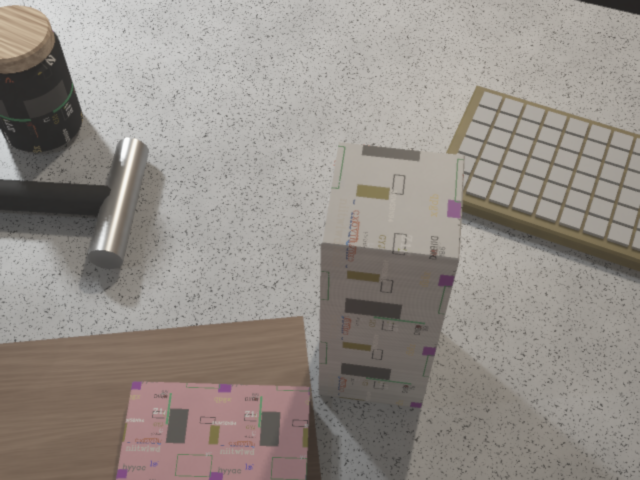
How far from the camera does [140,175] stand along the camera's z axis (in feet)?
2.286

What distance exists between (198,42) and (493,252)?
34.3 centimetres

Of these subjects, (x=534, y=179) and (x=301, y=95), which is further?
(x=301, y=95)

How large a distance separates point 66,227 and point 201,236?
0.355 feet

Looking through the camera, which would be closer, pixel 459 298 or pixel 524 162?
pixel 459 298

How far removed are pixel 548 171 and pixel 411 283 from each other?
0.284 meters

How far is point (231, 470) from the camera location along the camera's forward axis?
0.558m

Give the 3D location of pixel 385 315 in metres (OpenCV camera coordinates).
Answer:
(0.038, 0.044, 0.503)

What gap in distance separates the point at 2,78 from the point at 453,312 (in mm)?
384

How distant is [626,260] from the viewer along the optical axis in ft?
2.173

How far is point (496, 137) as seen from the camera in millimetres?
723

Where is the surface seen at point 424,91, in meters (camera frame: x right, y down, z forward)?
(0.094, -0.133, 0.775)

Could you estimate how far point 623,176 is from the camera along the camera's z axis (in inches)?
27.71

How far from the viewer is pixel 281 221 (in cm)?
69.3

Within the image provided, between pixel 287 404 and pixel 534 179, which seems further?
pixel 534 179

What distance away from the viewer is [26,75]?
0.658m

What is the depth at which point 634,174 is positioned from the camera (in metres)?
0.701

